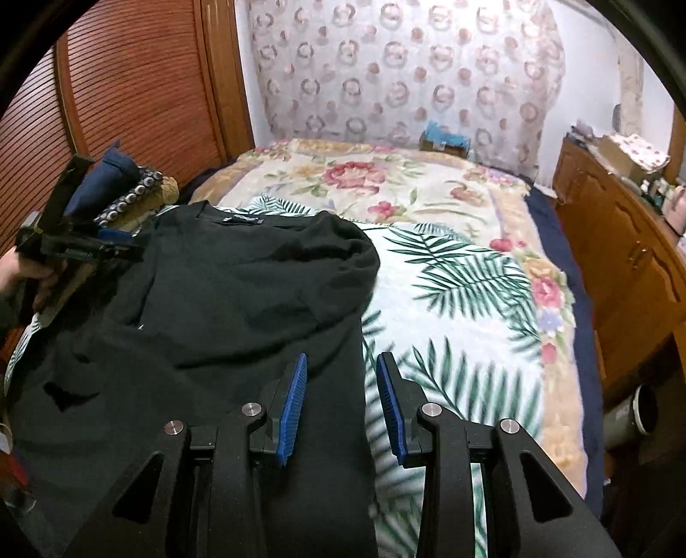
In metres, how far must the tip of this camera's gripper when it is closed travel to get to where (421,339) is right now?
0.072

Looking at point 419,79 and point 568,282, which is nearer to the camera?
point 568,282

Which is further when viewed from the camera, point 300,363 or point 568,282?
point 568,282

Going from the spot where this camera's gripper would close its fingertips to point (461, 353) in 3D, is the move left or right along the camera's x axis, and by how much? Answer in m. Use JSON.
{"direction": "right", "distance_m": 0.081}

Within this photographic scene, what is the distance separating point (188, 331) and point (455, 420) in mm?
190

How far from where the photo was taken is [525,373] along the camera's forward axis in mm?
148

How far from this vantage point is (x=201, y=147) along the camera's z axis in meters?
0.986

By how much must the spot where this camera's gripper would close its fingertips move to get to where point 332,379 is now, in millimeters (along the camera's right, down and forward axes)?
(-6, 14, 26)

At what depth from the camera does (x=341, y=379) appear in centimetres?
15.5

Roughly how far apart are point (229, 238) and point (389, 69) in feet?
5.995

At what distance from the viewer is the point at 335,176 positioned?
975 millimetres

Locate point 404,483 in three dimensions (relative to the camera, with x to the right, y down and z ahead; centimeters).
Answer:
(3.4, 10.2, 11.6)

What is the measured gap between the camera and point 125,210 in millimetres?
279

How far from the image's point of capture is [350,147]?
1.174 m

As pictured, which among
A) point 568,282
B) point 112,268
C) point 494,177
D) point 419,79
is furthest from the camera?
point 419,79

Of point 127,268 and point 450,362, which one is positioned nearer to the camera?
point 450,362

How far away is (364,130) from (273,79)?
0.857 m

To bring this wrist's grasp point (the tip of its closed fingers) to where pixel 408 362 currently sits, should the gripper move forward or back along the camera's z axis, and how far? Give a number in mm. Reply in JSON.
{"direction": "forward", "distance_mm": 36}

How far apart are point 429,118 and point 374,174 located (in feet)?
3.335

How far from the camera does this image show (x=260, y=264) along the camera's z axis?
23.5 cm

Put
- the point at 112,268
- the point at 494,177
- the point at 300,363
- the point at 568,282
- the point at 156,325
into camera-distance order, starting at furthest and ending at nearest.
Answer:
1. the point at 494,177
2. the point at 568,282
3. the point at 112,268
4. the point at 156,325
5. the point at 300,363

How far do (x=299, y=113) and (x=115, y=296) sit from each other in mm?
2051

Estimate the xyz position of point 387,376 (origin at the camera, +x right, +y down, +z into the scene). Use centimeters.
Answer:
(1.8, 3.1, 10.0)

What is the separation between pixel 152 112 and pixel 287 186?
0.676 metres

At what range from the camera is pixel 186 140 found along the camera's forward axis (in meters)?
0.891

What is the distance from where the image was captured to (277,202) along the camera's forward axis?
26.89 inches

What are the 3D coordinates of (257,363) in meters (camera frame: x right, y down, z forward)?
(-0.055, 0.045, 0.168)
